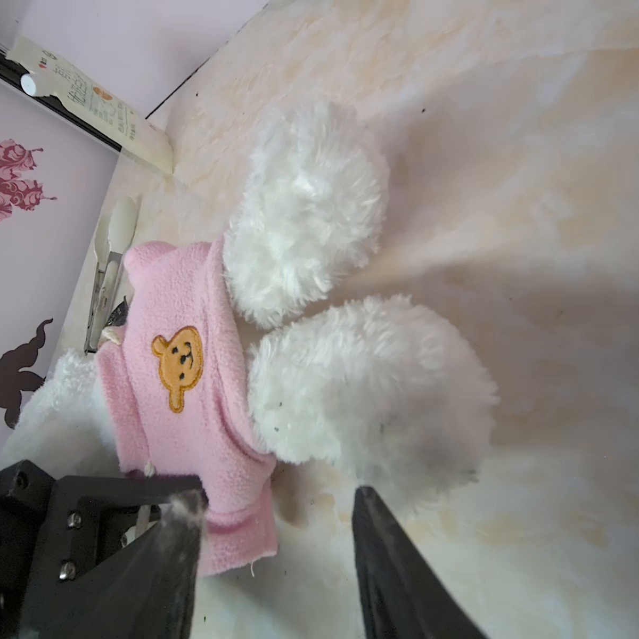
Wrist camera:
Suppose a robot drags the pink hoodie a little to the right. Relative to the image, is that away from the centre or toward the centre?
Toward the centre
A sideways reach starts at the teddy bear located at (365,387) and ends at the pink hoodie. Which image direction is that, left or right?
Left
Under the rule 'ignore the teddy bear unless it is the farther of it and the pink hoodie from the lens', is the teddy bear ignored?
Yes
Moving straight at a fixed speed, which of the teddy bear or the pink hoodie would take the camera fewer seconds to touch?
The teddy bear
